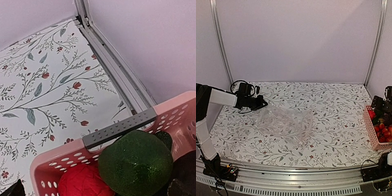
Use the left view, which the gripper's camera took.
Operator: How does the arm need to move the fingertips, in the gripper frame, to reach the pink basket at (191, 100), in millimetres? Leave out the unit. Count right and up and forward as positive.
Robot: +108, +23, +90
